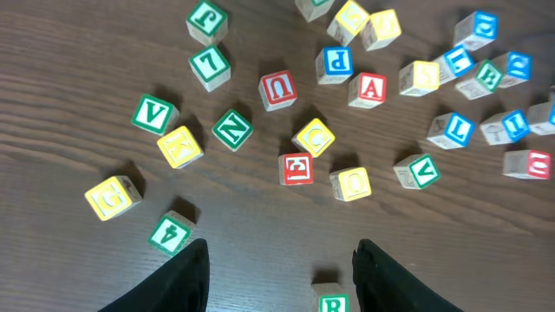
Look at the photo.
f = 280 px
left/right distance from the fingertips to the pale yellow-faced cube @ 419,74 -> 153 millimetres right to line up with the pale yellow-faced cube @ 419,74.
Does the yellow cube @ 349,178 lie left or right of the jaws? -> Should be right.
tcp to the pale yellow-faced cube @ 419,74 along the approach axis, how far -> 245 millimetres from the fingertips.
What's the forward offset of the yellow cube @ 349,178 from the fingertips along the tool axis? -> 177 millimetres from the fingertips.
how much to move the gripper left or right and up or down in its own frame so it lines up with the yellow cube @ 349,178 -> The in-plane displacement from the gripper axis to the yellow cube @ 349,178 amounts to 72 millimetres right and 75 millimetres down.
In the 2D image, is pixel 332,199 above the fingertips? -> Yes.
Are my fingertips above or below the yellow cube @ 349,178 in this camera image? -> In the camera image, the fingertips are below the yellow cube @ 349,178.
